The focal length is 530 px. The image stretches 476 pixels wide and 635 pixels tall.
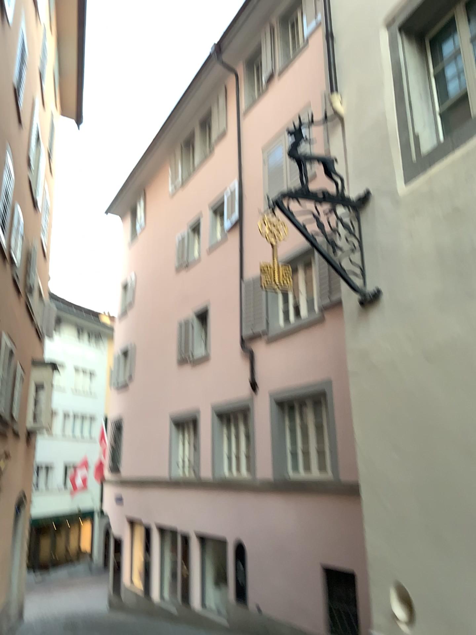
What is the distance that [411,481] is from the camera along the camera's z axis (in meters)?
3.82

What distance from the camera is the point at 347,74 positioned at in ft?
16.1

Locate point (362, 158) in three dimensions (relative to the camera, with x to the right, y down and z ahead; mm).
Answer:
(1083, -1381, 4660)

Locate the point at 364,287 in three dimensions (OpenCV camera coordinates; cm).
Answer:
(106, -24, 448)

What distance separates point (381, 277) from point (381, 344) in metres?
0.54

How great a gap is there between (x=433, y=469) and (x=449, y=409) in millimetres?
436

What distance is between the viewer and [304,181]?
4715 millimetres

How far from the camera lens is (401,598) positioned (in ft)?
12.5

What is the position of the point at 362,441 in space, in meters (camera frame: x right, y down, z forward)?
(1.03, 1.05, 4.42)

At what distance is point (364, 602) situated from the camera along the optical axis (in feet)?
14.2

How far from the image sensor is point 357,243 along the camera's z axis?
15.2 feet

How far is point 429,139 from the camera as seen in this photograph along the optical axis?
4.09m

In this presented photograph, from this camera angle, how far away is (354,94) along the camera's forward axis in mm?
4801

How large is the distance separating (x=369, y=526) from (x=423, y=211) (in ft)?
8.19

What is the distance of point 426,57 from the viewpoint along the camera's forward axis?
168 inches
